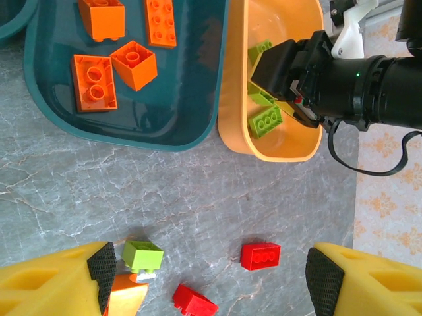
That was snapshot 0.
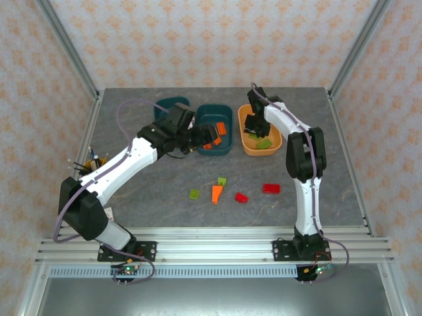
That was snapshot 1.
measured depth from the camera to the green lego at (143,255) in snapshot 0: 259 millimetres
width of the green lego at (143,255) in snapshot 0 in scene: 44 millimetres
